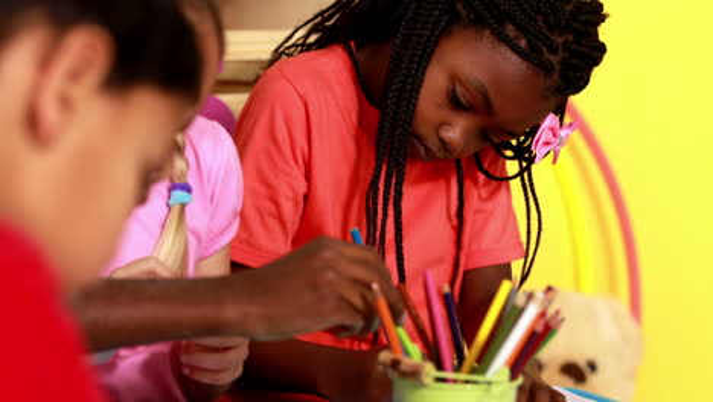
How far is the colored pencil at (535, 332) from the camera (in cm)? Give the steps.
Edges: (555, 289), (512, 378)
Real size parallel to the image plane ≈ 8.0 cm
Size in the image = sqrt((555 - 512)^2 + (378 - 289)^2) = 99 px
Focal length ≈ 1720 px
Depth = focal length * real size / size in the image = 1720 * 8.0 / 99 = 139.0 cm
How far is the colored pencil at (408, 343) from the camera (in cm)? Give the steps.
Edges: (395, 327), (422, 360)
Real size parallel to the image plane ≈ 3.4 cm
Size in the image = sqrt((422 - 395)^2 + (360 - 327)^2) = 43 px
Depth = focal length * real size / size in the image = 1720 * 3.4 / 43 = 136.0 cm
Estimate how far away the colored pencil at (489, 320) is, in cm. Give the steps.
Edges: (509, 279), (464, 373)
Real size parallel to the image plane ≈ 8.5 cm
Size in the image = sqrt((509 - 464)^2 + (373 - 279)^2) = 104 px
Depth = focal length * real size / size in the image = 1720 * 8.5 / 104 = 140.6 cm
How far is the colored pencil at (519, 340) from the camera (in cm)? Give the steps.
Edges: (543, 293), (492, 377)
Real size parallel to the image plane ≈ 7.8 cm
Size in the image = sqrt((543 - 492)^2 + (377 - 293)^2) = 98 px
Depth = focal length * real size / size in the image = 1720 * 7.8 / 98 = 136.9 cm
